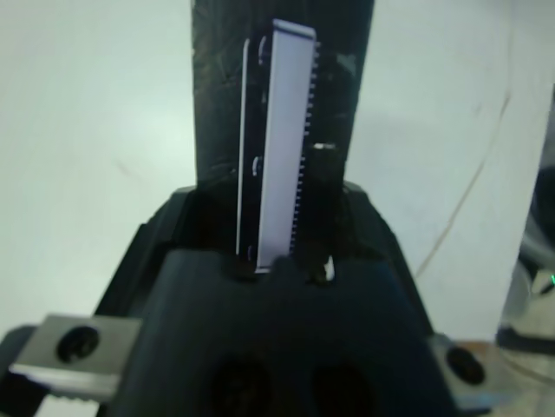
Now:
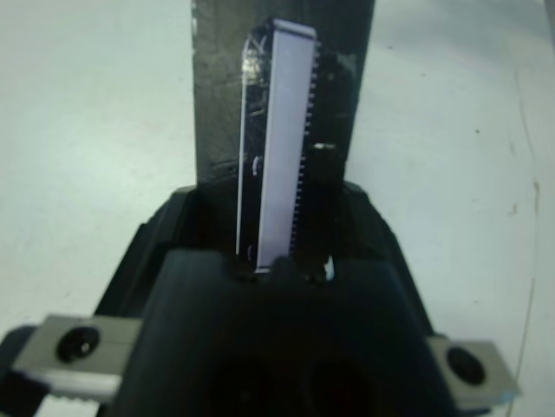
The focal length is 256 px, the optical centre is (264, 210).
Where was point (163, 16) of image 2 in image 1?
out of view
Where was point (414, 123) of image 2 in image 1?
[402, 49]
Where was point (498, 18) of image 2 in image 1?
out of view
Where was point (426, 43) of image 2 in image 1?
out of view
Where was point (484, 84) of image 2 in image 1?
[475, 27]
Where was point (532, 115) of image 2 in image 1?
[519, 53]
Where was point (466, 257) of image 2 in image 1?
[422, 138]
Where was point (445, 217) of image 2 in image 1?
[411, 111]
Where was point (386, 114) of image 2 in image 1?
[381, 41]
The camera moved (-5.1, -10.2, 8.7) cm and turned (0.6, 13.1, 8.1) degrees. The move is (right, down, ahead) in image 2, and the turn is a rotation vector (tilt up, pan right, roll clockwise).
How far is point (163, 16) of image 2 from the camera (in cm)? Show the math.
In image 1: out of view, so can't triangulate
Depth ≈ 16.5 cm
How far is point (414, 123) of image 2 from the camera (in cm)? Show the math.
In image 1: (402, 49)
Lens distortion: small
Without the rotation = (402, 49) rotated by (-0.6, -13.1, -8.1) degrees = (312, 53)
Disparity in x = 312 − 414 = -102 px
Pixels from centre = 312 − 264 = 48 px
Depth = (focal length × move right − pixels from centre × move ahead) / disparity = (256 × (-5.1) − 48 × 8.7) / (-102) = (-1305.6 − 417.6) / (-102) = -1723.2 / (-102) = 16.9 cm
